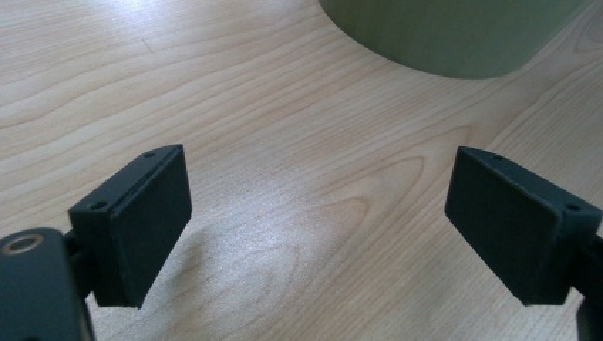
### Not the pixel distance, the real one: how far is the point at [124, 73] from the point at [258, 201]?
roughly 96 mm

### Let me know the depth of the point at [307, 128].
roughly 147 mm

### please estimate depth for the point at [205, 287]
roughly 103 mm

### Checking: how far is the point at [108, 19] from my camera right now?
roughly 172 mm

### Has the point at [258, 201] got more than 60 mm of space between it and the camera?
yes

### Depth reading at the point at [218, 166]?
roughly 129 mm

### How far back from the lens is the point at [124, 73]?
roughly 150 mm

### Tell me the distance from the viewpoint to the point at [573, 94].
roughly 191 mm

